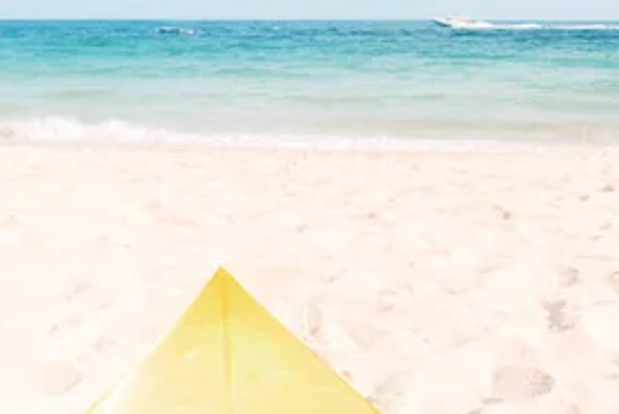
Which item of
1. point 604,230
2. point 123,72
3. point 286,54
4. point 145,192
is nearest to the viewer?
point 604,230

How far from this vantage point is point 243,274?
4.56 m

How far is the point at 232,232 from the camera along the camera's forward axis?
5.55 meters

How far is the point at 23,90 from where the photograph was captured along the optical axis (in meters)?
19.3

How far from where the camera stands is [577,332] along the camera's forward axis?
12.4ft

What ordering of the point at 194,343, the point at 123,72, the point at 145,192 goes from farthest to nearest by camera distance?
the point at 123,72
the point at 145,192
the point at 194,343

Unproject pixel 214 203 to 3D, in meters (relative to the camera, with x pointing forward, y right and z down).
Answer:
(6.44, -0.63, -0.02)

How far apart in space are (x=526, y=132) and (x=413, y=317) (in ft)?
31.2

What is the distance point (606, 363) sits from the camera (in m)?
3.44

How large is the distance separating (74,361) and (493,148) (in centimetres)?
853

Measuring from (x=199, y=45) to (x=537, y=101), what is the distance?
2481 cm

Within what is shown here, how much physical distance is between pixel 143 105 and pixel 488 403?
14.1 meters

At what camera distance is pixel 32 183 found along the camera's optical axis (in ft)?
23.2

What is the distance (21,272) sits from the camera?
4.58 metres

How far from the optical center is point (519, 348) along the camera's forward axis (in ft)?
11.8

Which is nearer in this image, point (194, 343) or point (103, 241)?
point (194, 343)

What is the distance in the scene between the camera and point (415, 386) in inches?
128

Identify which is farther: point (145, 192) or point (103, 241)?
point (145, 192)

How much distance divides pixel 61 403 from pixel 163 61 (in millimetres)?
26997

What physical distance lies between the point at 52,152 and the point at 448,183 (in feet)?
13.1

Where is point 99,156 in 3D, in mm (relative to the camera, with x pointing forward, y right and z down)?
(9035, -1970, -469)

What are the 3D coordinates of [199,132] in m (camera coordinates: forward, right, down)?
(13.01, -1.48, -1.00)

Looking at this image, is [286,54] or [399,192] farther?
[286,54]
